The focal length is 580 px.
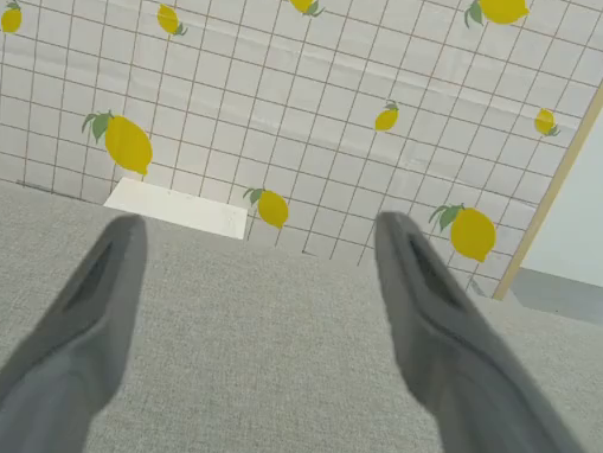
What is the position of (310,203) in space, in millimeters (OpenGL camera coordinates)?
(13, 40, -959)

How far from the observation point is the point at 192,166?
3.031ft

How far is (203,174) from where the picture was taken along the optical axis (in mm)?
932

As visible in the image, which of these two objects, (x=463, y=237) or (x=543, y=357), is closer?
(x=543, y=357)

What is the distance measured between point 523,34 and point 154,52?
52.9cm

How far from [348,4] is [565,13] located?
0.982 feet

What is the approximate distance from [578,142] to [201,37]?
1.922ft

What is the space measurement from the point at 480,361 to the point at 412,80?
2.737 feet

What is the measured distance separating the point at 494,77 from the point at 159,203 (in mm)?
533

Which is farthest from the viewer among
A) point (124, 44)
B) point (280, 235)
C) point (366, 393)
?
point (280, 235)

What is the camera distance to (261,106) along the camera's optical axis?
0.882 meters

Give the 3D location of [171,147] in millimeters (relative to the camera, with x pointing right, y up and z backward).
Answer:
(-209, 128, -909)

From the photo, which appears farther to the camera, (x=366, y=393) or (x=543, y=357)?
(x=543, y=357)

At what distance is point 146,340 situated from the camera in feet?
1.014

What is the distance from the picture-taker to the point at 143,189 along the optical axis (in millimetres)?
921

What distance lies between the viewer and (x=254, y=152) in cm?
91.6

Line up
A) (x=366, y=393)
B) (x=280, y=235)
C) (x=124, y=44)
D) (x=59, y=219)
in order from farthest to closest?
(x=280, y=235) → (x=124, y=44) → (x=59, y=219) → (x=366, y=393)

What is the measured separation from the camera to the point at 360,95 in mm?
878

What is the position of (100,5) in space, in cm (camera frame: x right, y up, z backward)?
(-29.3, 32.3, -80.4)

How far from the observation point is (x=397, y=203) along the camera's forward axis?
0.959 metres

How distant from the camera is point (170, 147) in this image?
2.982 feet

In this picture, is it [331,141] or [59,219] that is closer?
[59,219]

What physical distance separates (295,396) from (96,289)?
23.2cm
